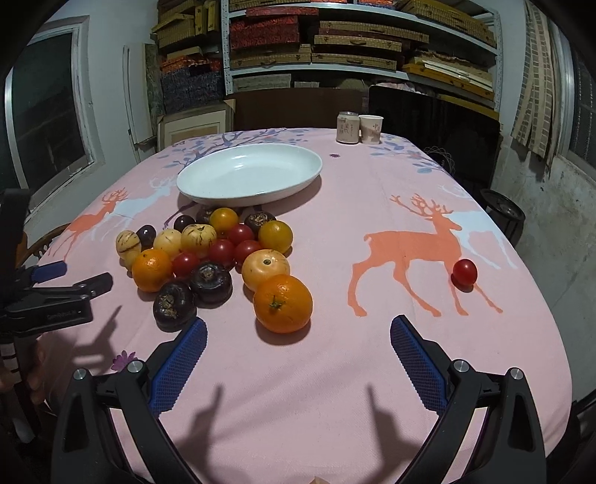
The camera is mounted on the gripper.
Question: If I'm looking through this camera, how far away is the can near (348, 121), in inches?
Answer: 21.4 inches

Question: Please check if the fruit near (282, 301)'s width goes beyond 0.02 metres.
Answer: Yes

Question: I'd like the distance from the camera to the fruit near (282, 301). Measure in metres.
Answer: 0.159 metres

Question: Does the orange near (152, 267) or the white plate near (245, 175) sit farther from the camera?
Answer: The white plate

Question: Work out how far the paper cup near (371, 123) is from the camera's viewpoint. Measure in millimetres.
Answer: 544 millimetres

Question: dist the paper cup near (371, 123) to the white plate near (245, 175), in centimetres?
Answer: 39.8 centimetres

